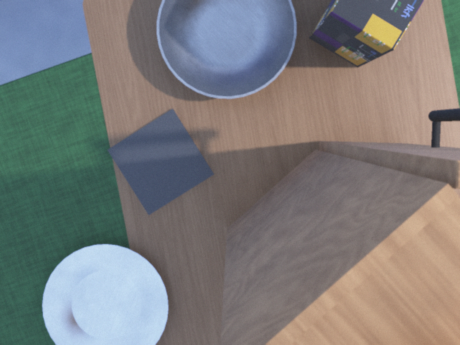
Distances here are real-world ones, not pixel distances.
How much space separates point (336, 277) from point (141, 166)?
622mm

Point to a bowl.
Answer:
(226, 43)

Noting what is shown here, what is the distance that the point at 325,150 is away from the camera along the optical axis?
911 millimetres

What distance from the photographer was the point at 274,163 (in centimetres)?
98.8

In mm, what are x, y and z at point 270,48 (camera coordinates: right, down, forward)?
(51, -156, 966)

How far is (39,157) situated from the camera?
38.95 inches

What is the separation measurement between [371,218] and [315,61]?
569mm

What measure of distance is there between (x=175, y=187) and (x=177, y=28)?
20.2 cm

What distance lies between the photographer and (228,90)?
0.954 metres

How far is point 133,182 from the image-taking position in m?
0.986

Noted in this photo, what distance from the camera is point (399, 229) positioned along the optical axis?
0.379 meters

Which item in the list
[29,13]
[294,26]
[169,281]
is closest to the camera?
[294,26]

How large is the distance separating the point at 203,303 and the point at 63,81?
13.34 inches

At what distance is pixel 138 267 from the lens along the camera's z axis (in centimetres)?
98.4

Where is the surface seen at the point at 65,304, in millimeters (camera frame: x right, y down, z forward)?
(-213, 170, 992)

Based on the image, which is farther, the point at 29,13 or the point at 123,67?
the point at 29,13

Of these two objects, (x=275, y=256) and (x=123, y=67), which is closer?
(x=275, y=256)

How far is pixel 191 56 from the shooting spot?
971 millimetres
